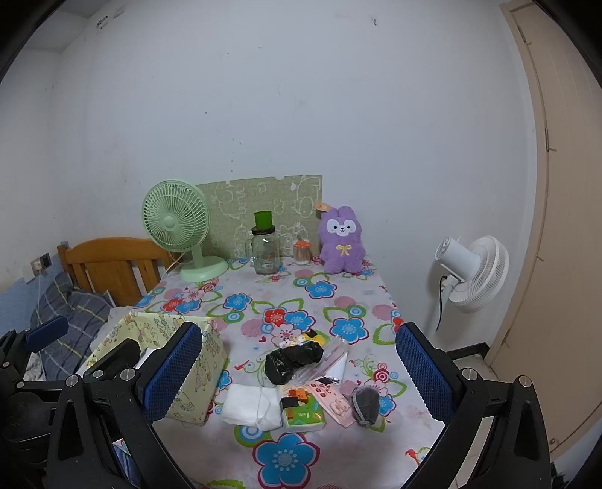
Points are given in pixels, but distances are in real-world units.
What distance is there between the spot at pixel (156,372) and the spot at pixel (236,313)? About 474mm
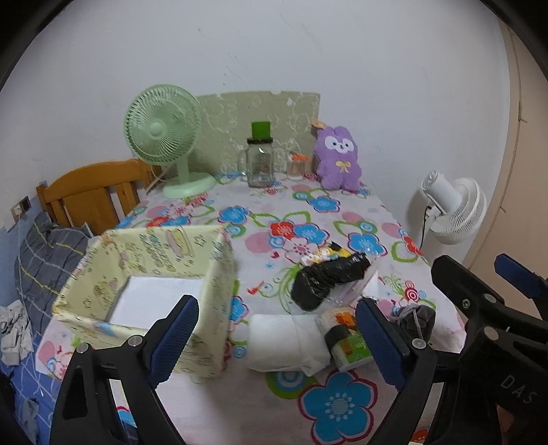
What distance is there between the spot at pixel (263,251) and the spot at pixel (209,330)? About 219mm
